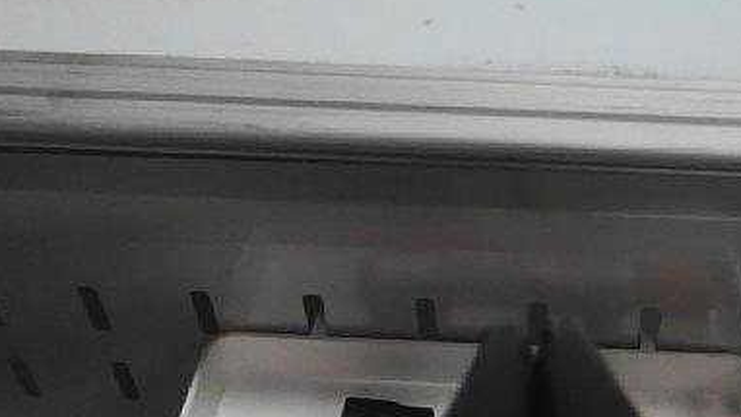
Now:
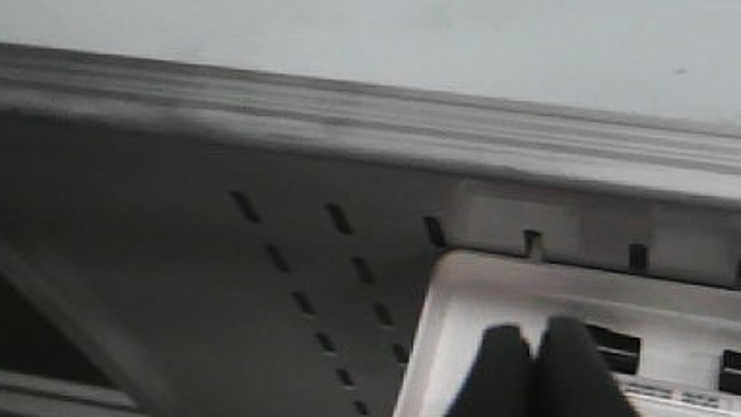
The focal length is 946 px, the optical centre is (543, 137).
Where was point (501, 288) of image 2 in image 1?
[280, 376]
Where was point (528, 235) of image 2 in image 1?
[309, 303]
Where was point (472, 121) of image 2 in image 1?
[215, 84]
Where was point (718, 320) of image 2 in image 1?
hidden
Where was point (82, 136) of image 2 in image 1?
out of view
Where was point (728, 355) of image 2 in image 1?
hidden
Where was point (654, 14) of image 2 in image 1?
out of view
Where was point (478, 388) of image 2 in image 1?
on the gripper
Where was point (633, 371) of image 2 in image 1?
out of view
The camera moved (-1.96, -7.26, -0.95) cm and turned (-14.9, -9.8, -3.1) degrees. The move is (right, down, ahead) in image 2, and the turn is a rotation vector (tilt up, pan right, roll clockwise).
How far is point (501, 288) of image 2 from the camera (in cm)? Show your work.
Match in image 1: (280, 376)
Lens distortion: small
Corrected for the turn = (280, 376) rotated by (14.9, 9.8, 3.1) degrees = (448, 112)
Shift in y = 112 - 288 = -176 px
Pixels from centre = 112 - 137 = -25 px
Depth = (focal length * move down - pixels from centre * move ahead) / shift = (946 * (-7.26) - (-25) * (-0.95)) / (-176) = (-6867.96 - 23.75) / (-176) = -6891.71 / (-176) = 39.2 cm
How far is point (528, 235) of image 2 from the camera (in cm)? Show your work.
Match in image 1: (309, 303)
Lens distortion: small
Corrected for the turn = (309, 303) rotated by (14.9, 9.8, 3.1) degrees = (476, 45)
Shift in y = 45 - 235 = -190 px
Pixels from centre = 45 - 137 = -92 px
Depth = (focal length * move down - pixels from centre * move ahead) / shift = (946 * (-7.26) - (-92) * (-0.95)) / (-190) = (-6867.96 - 87.4) / (-190) = -6955.36 / (-190) = 36.6 cm
